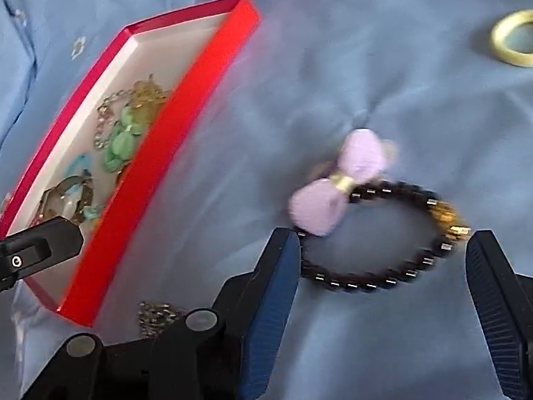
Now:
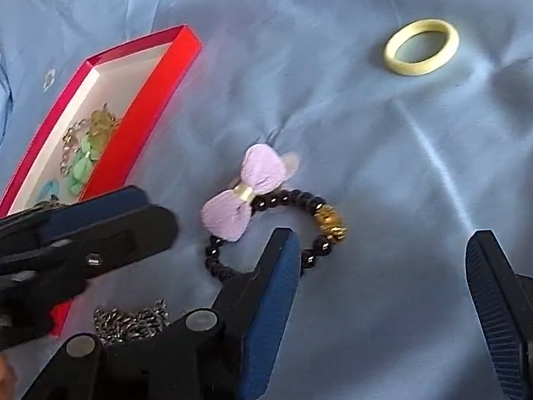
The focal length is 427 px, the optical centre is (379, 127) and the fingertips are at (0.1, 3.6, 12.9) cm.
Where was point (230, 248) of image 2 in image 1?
[318, 243]
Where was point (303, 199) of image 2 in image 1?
[410, 192]
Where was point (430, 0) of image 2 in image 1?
out of view
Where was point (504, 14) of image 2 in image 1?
out of view
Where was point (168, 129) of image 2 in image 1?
[226, 106]
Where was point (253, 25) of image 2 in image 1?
[324, 0]
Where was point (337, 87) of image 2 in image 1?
[436, 73]
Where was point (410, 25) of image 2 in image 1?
[516, 13]
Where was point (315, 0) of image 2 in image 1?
out of view
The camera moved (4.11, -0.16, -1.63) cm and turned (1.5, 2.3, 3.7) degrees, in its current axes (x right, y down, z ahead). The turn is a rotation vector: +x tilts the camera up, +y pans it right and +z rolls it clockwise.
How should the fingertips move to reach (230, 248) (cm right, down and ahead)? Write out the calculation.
Same point in image 1: (318, 243)
Lens distortion: too large to triangulate
Depth by eye ≈ 18.7 cm
Right of the camera ≈ -7.0 cm
Down from the camera ≈ 5.7 cm
Offset = (right, down, depth) - fingertips = (-7.0, 5.7, 18.7) - (0.1, 3.6, 12.9) = (-7.1, 2.1, 5.8) cm
Would closing now pinch that exact spot? no
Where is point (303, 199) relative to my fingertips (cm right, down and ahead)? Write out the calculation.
Same point in image 1: (410, 192)
Lens distortion: small
Without the rotation = (410, 192) rotated by (-1.5, -2.3, -3.7) degrees = (397, 202)
Parallax in x = 397 - 303 = 94 px
Pixels from centre = 397 - 379 = 18 px
Depth = (focal length * move right - pixels from centre * move ahead) / parallax = (427 * 4.11 - 18 * (-1.63)) / 94 = (1754.97 - (-29.34)) / 94 = 1784.31 / 94 = 19.0 cm
Right of the camera = (x - centre x) * depth / focal length = (303 - 379) * 19.0 / 427 = -3.4 cm
Down from the camera = (y - centre y) * depth / focal length = (199 - 127) * 19.0 / 427 = 3.2 cm
Offset = (right, down, depth) - fingertips = (-3.4, 3.2, 19.0) - (0.1, 3.6, 12.9) = (-3.5, -0.4, 6.1) cm
Would closing now pinch that exact spot? no
